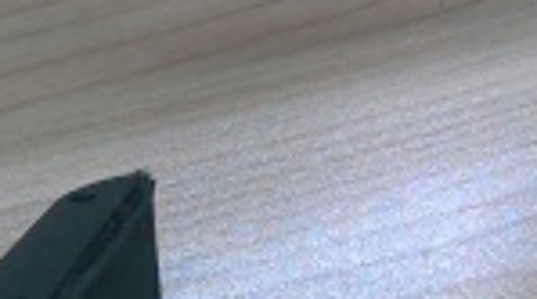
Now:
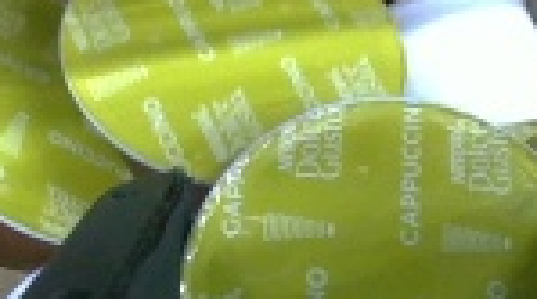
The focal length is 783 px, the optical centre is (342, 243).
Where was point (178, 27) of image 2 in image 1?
out of view
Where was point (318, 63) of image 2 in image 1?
out of view
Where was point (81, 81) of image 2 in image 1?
out of view
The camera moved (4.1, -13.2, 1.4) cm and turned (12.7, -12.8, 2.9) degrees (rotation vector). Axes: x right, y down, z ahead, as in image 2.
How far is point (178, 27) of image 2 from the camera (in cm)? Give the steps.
In image 1: out of view, so can't triangulate
Depth ≈ 11.8 cm
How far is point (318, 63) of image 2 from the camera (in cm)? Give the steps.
In image 1: out of view, so can't triangulate
Depth ≈ 12.0 cm
